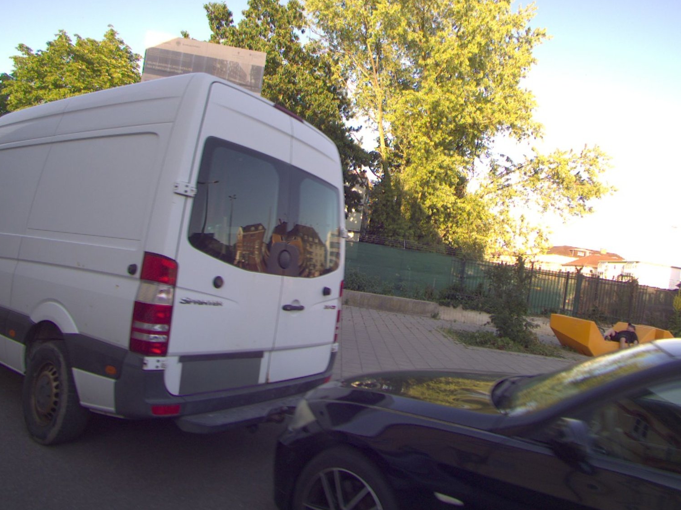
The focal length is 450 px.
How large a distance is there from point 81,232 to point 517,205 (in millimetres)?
31769

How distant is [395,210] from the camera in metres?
30.5

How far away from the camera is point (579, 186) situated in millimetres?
28861

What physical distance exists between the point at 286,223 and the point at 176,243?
90 centimetres

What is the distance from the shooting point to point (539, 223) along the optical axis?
30137 millimetres

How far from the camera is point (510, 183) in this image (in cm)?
3018

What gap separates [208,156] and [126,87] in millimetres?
1125

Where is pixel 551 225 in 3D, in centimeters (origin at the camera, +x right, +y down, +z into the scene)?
(1435, -189, 2944)

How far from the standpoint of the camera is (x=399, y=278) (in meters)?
17.9

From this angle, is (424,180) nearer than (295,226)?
No

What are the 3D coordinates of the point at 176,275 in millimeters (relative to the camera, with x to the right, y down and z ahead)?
(-976, 122, 2729)

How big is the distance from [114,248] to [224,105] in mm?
1136

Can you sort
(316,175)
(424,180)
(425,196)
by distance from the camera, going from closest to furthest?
(316,175) → (424,180) → (425,196)

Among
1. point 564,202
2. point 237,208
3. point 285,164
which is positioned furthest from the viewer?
point 564,202

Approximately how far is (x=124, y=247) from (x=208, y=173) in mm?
683

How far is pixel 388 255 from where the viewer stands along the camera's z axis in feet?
58.6

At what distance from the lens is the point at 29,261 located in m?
3.64

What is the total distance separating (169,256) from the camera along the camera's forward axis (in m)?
2.72

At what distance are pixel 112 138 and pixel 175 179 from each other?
88 cm

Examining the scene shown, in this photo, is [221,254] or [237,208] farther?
[237,208]

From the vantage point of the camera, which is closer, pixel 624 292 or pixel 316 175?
pixel 316 175

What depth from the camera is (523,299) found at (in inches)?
454

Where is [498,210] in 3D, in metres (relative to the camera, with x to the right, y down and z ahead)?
(11.52, -3.12, 31.94)
